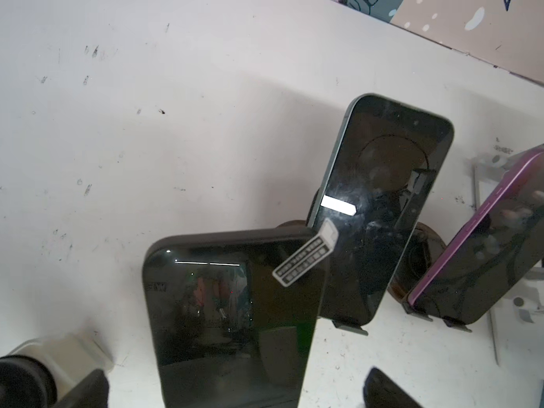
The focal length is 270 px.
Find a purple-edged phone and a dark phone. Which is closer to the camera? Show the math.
Purple-edged phone: pixel (448, 288), depth ≈ 23.1 cm
Dark phone: pixel (393, 139), depth ≈ 16.8 cm
Compare the depths: 16.8 < 23.1
Closer to the camera: dark phone
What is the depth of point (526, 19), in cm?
38.6
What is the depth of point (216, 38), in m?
0.327
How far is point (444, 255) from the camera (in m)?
0.220
